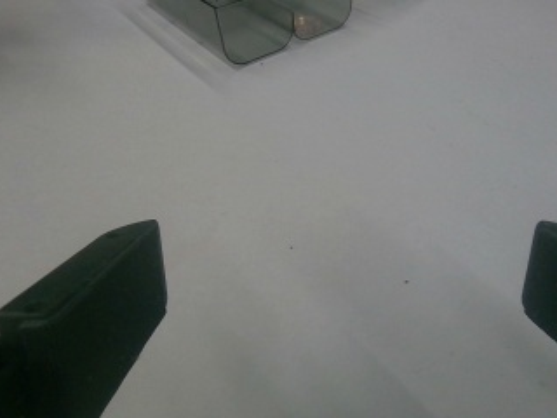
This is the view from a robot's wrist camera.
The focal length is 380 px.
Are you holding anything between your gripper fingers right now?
No, nothing.

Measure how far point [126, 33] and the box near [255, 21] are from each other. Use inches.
5.6 inches.

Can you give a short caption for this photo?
Clear containers beyond an open gripper

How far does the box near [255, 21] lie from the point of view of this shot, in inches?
10.6 inches.

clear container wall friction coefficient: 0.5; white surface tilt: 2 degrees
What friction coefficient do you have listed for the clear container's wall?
The listed friction coefficient for the clear container's wall is 0.5.

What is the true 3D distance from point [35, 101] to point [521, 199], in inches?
12.4 inches.

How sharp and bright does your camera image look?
Slightly soft and rather dim

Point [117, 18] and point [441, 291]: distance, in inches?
15.0 inches.

